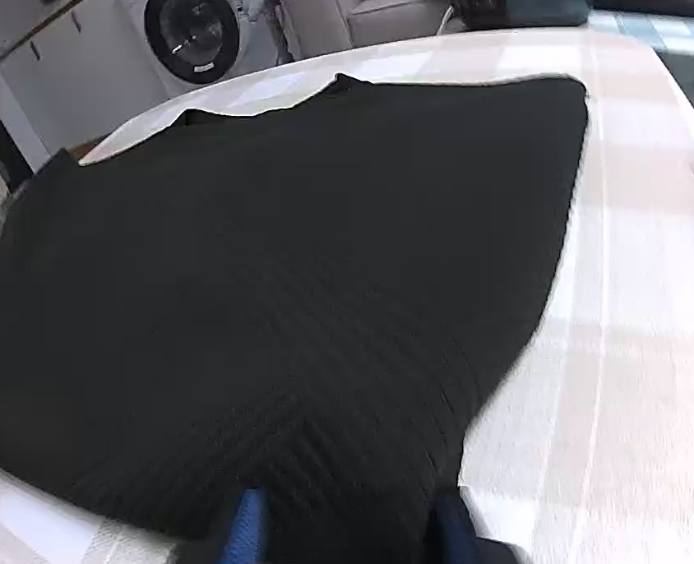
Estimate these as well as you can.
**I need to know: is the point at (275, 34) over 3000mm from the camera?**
No.

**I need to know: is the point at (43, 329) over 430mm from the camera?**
No.

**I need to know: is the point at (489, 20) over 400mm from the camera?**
Yes.

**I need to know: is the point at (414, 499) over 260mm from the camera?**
No.

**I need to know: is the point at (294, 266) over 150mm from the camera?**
Yes.

